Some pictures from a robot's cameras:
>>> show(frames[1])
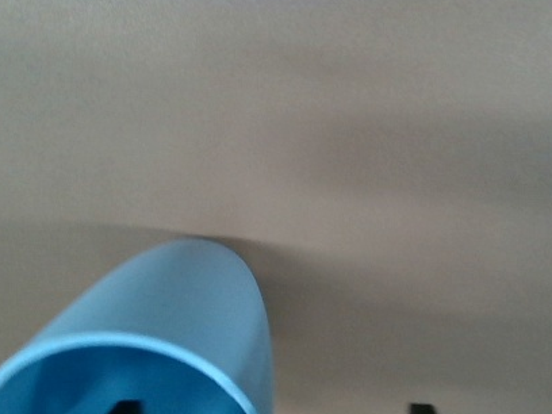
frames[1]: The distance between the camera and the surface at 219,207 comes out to 9 in.
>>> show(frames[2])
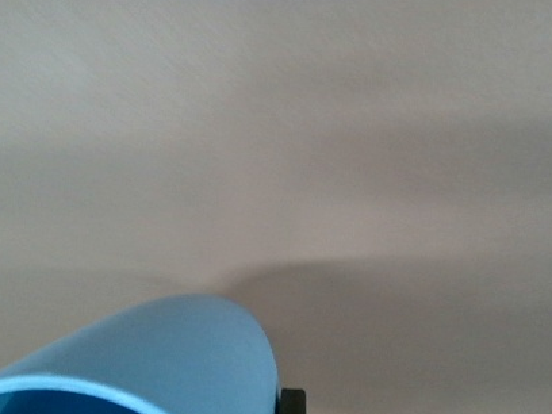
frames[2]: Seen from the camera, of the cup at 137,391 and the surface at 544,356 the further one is the surface at 544,356.
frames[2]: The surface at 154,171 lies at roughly 9 in from the camera.
